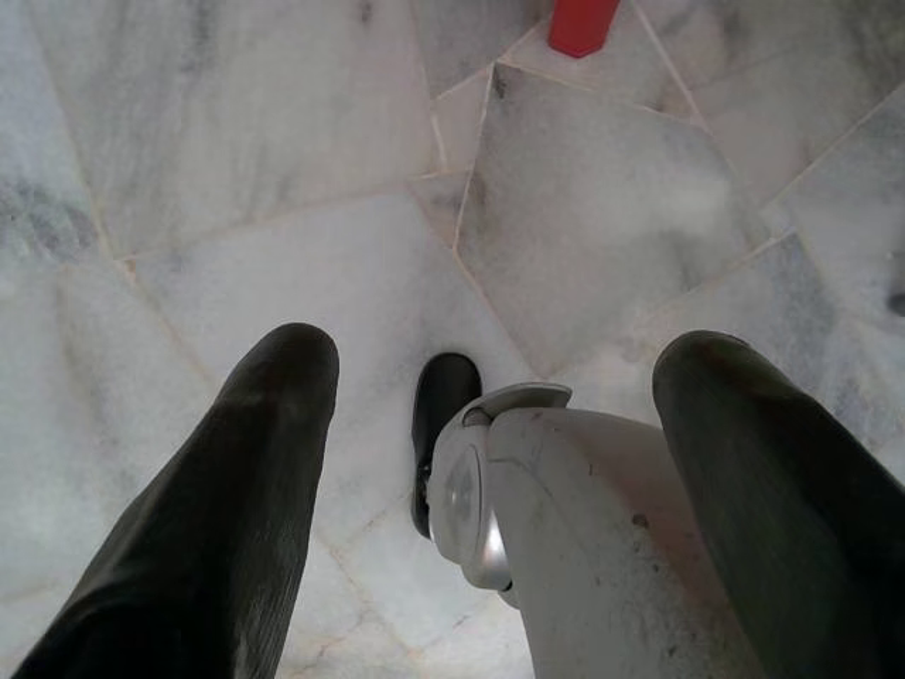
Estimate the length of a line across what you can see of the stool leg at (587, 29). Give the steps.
Real size ≈ 6.2 cm
Edge pixels: (549, 29), (610, 29)
Size in pixels = 610 − 549 = 61 px
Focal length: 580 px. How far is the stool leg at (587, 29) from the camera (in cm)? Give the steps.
Distance from the camera = focal length × real size / size in pixels = 580 × 6.2 / 61 = 59.0 cm
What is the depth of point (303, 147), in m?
0.608
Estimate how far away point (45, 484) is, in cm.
60.5
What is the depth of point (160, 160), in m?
0.600
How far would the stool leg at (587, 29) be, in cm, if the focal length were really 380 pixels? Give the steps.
Distance from the camera = focal length × real size / size in pixels = 380 × 6.2 / 61 = 38.6 cm
